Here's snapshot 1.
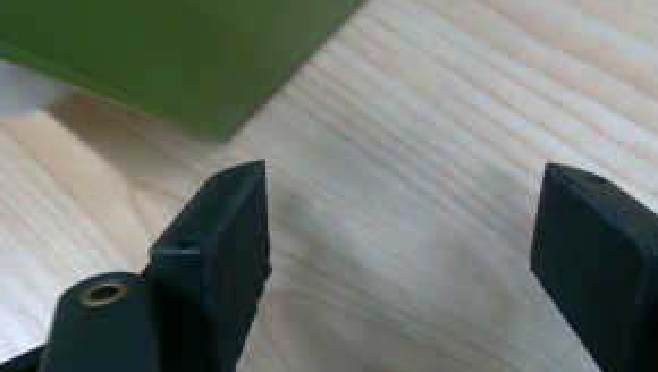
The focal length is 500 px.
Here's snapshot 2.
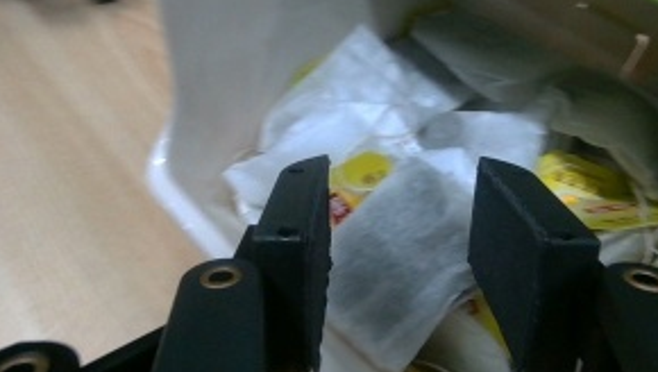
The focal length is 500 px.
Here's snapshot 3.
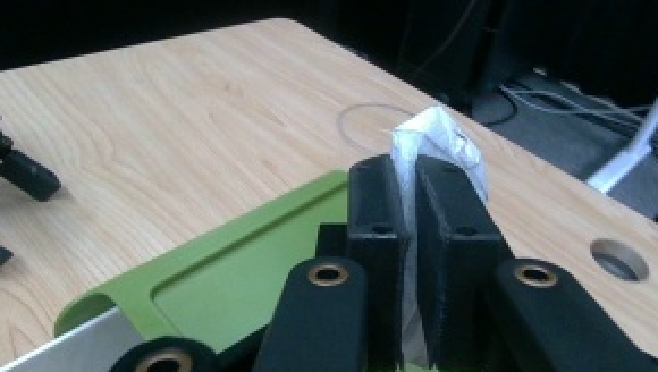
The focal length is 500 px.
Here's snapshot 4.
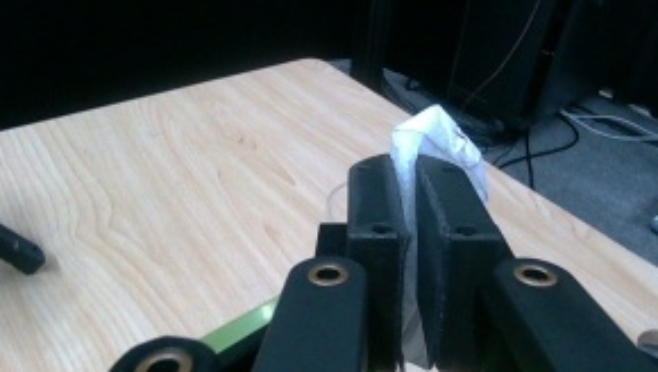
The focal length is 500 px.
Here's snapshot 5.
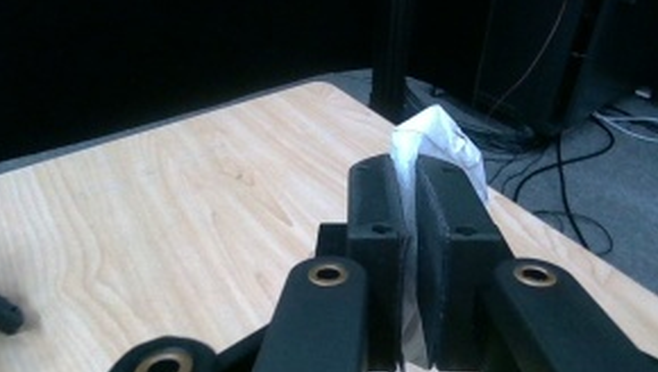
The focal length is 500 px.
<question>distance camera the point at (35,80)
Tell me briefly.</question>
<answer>123.4 centimeters or so.</answer>
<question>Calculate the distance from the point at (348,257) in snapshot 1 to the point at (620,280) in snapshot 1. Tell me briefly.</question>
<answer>Estimated: 6.2 centimeters.</answer>
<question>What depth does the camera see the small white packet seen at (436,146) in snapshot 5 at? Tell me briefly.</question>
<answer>Roughly 11.4 centimeters.</answer>
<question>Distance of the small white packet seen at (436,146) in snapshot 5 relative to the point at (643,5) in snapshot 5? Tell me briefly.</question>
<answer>Best guess: 172.9 centimeters.</answer>
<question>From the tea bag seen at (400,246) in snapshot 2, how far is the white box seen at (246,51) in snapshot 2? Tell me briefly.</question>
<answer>Straight line: 7.3 centimeters.</answer>
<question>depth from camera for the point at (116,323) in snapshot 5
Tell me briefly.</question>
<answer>Approximately 37.1 centimeters.</answer>
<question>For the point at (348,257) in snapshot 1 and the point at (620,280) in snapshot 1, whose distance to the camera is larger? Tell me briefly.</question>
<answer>Looks like the point at (348,257) in snapshot 1.</answer>
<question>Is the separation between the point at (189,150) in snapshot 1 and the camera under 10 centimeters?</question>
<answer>No</answer>
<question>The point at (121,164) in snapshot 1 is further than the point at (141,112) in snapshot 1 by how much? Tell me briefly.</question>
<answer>Just about 3.0 centimeters.</answer>
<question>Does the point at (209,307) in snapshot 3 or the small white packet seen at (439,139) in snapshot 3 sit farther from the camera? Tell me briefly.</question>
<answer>It would be the point at (209,307) in snapshot 3.</answer>
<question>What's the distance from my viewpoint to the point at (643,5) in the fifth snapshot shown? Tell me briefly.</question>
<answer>About 145.5 centimeters from the camera.</answer>
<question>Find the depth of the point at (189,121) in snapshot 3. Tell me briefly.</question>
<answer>49.3 centimeters from the camera.</answer>
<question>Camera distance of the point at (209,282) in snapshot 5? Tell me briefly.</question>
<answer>40.2 centimeters from the camera.</answer>
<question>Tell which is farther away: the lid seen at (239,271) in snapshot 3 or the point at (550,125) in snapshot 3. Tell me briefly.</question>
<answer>It would be the point at (550,125) in snapshot 3.</answer>
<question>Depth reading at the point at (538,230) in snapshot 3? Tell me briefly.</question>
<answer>Around 43.1 centimeters.</answer>
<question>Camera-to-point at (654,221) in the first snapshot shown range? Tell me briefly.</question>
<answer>Somewhere near 7.1 centimeters.</answer>
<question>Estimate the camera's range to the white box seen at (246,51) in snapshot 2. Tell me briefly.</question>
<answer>Roughly 14.7 centimeters from the viewpoint.</answer>
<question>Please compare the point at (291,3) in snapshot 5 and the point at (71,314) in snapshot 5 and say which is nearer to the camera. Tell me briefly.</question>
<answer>Pretty sure it's the point at (71,314) in snapshot 5.</answer>
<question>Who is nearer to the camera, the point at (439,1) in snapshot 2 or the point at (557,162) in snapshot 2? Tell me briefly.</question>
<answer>The point at (557,162) in snapshot 2 sits closer.</answer>
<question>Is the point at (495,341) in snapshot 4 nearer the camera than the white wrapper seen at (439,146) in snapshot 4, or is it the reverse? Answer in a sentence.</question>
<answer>The point at (495,341) in snapshot 4 is closer to the camera.</answer>
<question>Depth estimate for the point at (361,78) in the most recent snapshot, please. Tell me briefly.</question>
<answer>Around 187.3 centimeters.</answer>
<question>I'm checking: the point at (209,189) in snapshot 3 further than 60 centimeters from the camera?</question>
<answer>No</answer>
